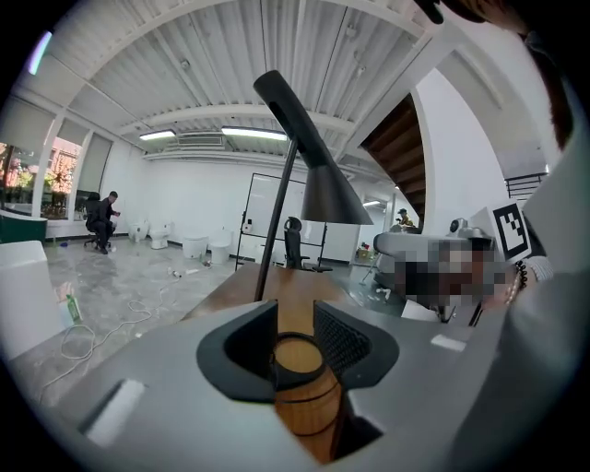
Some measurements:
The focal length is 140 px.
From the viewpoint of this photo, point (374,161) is 2.54 m away.
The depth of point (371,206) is 4.24 m.
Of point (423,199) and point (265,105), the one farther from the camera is point (423,199).
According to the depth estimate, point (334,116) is 1.89 m from the camera.
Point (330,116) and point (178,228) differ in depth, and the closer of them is point (330,116).
